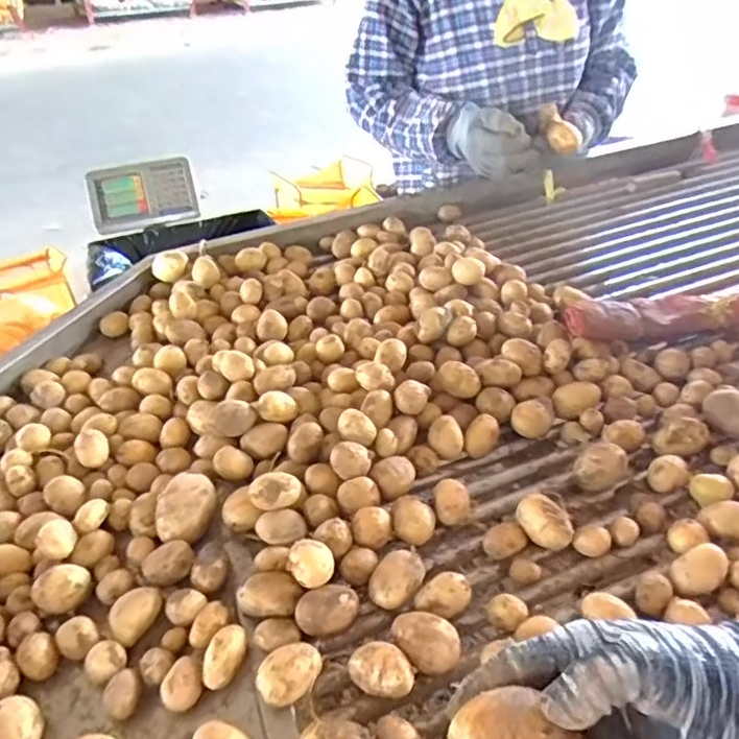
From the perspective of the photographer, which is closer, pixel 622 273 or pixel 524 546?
pixel 524 546

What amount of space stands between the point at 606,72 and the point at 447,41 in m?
0.304

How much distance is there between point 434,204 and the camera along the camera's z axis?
41.90 inches

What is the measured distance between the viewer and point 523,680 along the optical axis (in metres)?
0.316

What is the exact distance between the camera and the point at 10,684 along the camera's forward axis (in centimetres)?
49.2

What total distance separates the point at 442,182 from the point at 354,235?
22.3 centimetres

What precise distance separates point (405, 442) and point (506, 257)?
44.6cm

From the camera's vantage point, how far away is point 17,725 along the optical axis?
0.460 metres

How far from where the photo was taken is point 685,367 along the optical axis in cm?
69.6

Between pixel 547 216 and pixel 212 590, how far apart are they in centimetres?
83.3

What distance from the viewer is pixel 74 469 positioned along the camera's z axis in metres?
0.669

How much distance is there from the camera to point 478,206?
1094 mm

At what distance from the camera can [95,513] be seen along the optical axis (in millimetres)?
598

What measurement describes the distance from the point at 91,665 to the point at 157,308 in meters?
0.523

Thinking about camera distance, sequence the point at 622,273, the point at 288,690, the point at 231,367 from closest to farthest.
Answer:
the point at 288,690, the point at 231,367, the point at 622,273

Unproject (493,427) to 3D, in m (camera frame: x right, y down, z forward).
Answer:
(0.133, 0.062, 0.650)

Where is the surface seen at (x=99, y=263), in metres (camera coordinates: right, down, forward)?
(-0.551, -0.216, 1.231)

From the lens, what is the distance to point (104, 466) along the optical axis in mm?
669

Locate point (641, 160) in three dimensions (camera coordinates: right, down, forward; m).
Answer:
(0.508, -0.391, 1.126)

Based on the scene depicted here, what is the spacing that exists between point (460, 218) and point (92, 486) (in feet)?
2.426

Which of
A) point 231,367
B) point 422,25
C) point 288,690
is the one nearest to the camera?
point 288,690

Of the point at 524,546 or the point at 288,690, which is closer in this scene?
the point at 288,690

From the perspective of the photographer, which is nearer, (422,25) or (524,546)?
(524,546)
